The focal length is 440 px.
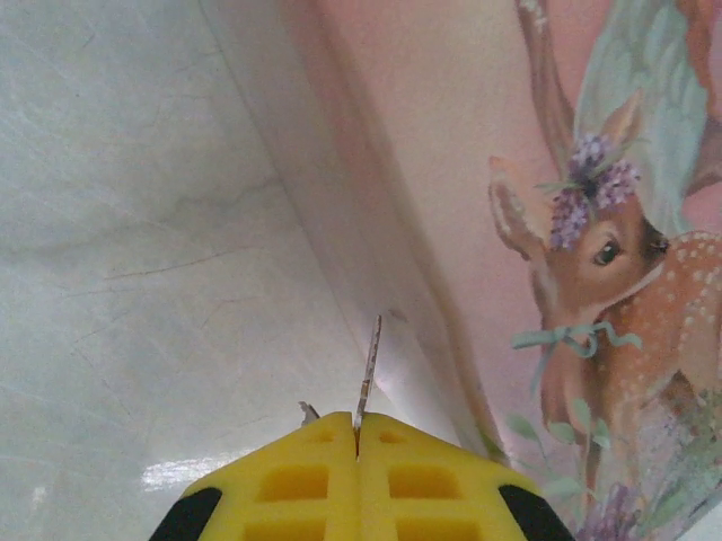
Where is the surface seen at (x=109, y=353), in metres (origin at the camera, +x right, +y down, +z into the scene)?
(-0.071, 0.024, 0.127)

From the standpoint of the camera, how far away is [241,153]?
0.129 metres

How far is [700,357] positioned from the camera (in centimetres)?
8.3

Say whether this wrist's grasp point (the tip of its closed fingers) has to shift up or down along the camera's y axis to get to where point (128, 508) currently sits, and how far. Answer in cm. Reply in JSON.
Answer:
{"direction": "down", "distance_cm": 3.9}

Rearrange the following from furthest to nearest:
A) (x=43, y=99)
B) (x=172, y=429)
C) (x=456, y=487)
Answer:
(x=172, y=429) > (x=43, y=99) > (x=456, y=487)

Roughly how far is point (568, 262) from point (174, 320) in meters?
0.108

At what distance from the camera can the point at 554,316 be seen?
0.071 meters

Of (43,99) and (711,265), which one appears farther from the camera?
(43,99)

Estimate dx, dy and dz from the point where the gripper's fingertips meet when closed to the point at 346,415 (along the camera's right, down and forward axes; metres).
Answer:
(-0.002, -0.006, -0.004)

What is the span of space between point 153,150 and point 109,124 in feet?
0.040

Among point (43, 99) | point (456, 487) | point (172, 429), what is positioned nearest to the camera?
point (456, 487)

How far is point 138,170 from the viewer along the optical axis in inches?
4.76

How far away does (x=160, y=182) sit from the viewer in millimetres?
123

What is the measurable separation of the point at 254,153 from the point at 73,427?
96 millimetres

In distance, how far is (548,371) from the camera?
0.072 m

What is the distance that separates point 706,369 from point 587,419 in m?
0.029

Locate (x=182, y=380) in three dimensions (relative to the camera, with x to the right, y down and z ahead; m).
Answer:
(-0.053, 0.033, 0.136)

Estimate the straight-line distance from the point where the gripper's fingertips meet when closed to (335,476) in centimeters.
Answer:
2.6

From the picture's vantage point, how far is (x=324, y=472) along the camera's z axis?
7.0 centimetres

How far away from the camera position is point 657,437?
0.083 meters

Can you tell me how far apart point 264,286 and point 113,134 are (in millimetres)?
59

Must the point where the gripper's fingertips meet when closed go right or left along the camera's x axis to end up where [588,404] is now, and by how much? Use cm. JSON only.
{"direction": "right", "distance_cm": 4.0}

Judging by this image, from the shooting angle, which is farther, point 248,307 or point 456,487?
point 248,307

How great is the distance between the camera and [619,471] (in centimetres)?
8.1

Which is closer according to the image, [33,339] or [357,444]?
[357,444]

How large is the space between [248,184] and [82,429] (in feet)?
0.286

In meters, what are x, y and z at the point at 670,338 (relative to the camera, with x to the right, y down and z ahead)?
(0.057, 0.012, 0.079)
